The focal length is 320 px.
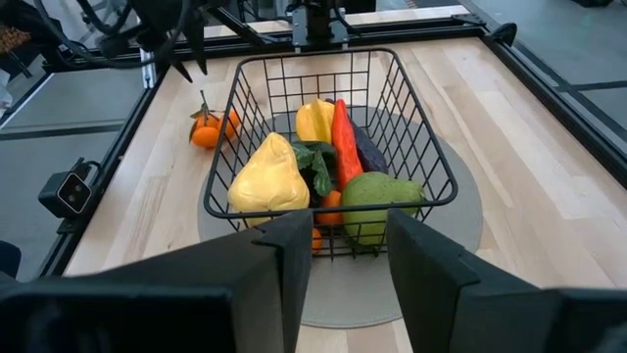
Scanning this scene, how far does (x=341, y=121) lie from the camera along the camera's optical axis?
16.31 inches

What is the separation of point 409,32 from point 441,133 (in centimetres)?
34.5

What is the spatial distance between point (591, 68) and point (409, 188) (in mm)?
2603

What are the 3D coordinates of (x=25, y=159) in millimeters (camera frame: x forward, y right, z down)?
(1812, -1658, -93)

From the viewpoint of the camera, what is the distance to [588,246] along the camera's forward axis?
35.6 cm

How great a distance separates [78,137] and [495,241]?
2285 mm

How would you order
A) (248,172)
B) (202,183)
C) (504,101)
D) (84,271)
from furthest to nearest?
1. (504,101)
2. (202,183)
3. (84,271)
4. (248,172)

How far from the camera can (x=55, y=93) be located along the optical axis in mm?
2324

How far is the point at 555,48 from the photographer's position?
2337 millimetres

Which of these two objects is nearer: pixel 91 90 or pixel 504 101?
pixel 504 101

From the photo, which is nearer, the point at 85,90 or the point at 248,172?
the point at 248,172

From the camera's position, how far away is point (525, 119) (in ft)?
1.704

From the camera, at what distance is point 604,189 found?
1.342 ft

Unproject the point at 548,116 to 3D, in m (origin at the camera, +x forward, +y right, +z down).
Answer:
(0.519, 0.385, -0.098)

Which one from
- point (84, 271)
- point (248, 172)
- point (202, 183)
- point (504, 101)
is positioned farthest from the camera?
point (504, 101)

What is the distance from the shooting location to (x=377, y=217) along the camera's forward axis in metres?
0.306

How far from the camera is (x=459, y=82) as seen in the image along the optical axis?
2.002 feet

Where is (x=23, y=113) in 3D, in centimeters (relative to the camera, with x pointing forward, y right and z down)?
(215.2, -198.9, -42.5)

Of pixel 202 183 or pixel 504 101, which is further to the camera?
pixel 504 101

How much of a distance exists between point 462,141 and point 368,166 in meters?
0.189

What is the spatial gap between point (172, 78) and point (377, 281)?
61.3cm

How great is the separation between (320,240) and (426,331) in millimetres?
277

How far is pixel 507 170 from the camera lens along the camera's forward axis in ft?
1.453
